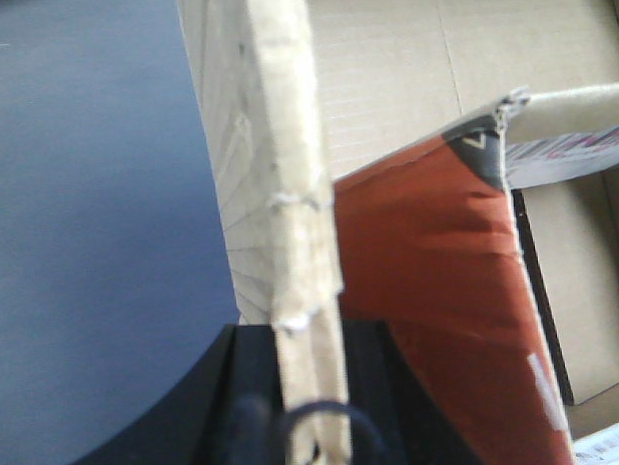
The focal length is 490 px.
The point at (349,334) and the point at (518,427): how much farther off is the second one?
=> 4.2cm
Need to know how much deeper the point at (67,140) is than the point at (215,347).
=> 51.1cm
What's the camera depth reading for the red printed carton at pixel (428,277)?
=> 15.3cm
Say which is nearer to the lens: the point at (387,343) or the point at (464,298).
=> The point at (387,343)
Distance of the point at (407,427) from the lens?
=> 8.2cm
